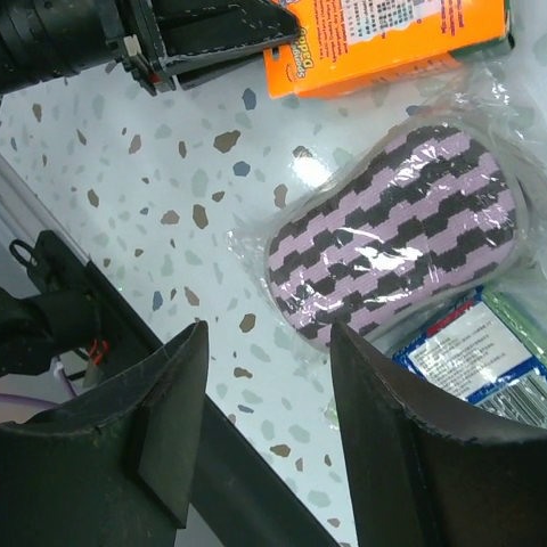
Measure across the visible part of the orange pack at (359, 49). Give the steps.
Real size ≈ 12.8 cm
Edge pixels: (275, 49), (511, 49)
Apparent size = 511 - 275 = 236 px
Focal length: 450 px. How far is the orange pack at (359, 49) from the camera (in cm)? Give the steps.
Distance from the camera = focal length × real size / apparent size = 450 × 12.8 / 236 = 24.4 cm
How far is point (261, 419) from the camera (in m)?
0.389
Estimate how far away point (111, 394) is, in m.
0.085
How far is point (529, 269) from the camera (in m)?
0.262
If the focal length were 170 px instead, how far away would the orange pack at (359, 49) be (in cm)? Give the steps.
Distance from the camera = focal length × real size / apparent size = 170 × 12.8 / 236 = 9.2 cm
